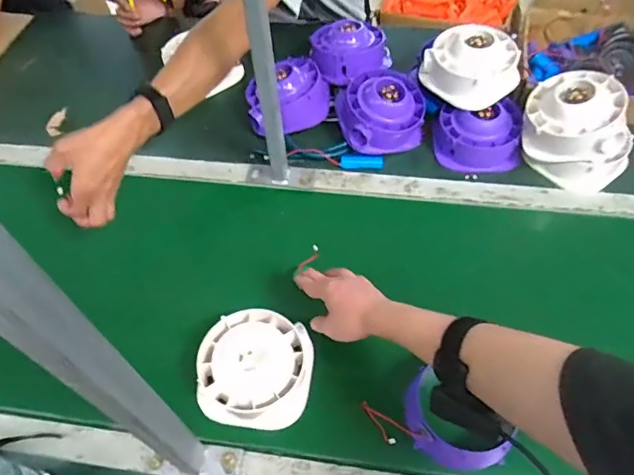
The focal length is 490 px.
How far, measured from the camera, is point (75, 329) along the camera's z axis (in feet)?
0.89

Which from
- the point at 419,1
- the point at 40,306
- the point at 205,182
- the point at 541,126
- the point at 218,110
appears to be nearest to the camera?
the point at 40,306

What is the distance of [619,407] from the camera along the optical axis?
0.30m

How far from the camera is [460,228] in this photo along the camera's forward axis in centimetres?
77.6

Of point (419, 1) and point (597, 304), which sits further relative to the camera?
point (419, 1)

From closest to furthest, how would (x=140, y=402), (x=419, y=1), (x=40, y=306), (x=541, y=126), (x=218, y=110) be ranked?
1. (x=40, y=306)
2. (x=140, y=402)
3. (x=541, y=126)
4. (x=218, y=110)
5. (x=419, y=1)

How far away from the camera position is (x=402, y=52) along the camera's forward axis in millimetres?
1067

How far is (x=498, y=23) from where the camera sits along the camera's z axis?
1335 millimetres

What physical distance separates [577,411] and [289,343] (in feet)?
1.15

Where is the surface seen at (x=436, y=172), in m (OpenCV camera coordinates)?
(0.192, -0.105, 0.788)

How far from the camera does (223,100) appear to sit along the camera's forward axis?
2.998 feet

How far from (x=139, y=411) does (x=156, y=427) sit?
0.147 ft

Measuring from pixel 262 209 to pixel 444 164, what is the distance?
0.30 m

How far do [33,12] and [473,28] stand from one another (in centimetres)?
94.1

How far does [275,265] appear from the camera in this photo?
2.609ft

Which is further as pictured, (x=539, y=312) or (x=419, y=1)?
(x=419, y=1)

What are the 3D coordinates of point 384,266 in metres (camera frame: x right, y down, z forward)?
(0.111, 0.048, 0.799)

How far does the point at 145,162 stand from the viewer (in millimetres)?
803

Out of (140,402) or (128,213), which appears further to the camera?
(128,213)

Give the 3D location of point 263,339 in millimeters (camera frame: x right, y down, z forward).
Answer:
(-66, 126, 597)

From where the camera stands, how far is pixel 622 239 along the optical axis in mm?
744

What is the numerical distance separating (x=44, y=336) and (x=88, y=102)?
0.81 metres

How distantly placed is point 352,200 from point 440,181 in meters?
0.14
